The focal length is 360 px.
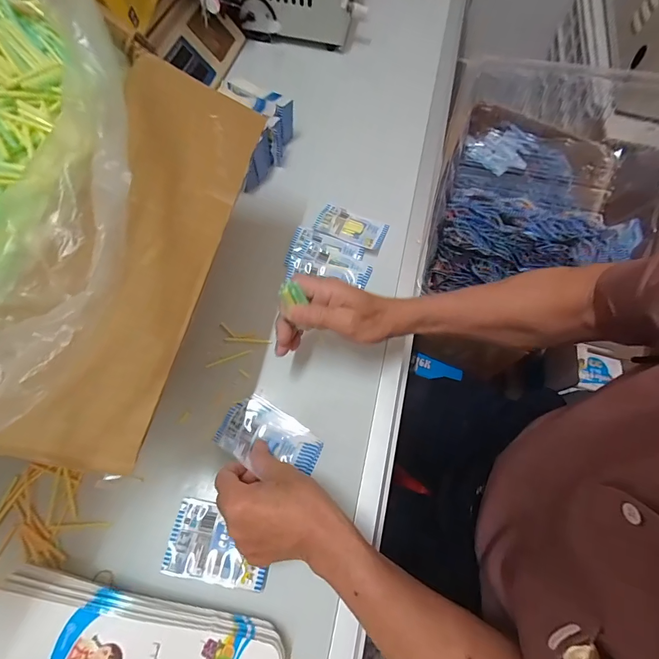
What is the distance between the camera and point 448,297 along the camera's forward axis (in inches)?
15.38

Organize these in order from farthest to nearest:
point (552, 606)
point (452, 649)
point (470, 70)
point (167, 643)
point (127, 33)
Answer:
point (470, 70) > point (127, 33) > point (167, 643) > point (452, 649) > point (552, 606)

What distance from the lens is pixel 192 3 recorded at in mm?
589

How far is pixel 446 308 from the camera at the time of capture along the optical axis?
38.5cm

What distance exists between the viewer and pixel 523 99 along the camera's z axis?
686 mm

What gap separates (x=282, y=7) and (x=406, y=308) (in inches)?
26.06

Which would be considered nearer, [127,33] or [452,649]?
[452,649]

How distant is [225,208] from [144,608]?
370 mm

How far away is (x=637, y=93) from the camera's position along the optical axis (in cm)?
61.3

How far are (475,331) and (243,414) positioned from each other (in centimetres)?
28.3

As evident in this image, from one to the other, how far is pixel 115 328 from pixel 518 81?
77.8 centimetres

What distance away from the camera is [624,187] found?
664mm

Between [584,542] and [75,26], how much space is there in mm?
456

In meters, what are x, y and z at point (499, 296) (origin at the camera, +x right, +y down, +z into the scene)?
(0.182, -0.036, 0.382)

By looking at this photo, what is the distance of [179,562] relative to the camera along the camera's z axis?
0.362 metres

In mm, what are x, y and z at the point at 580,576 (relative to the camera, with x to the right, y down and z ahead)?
(147, 145, 209)

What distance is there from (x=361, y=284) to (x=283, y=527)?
0.313 meters

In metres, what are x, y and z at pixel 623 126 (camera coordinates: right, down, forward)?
(0.619, -0.429, 0.753)

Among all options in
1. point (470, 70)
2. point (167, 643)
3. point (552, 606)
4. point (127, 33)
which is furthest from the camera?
point (470, 70)

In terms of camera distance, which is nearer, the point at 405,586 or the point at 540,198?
the point at 405,586

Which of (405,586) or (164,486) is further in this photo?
(164,486)

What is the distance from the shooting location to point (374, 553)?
12.16 inches

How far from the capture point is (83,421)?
24.1 centimetres
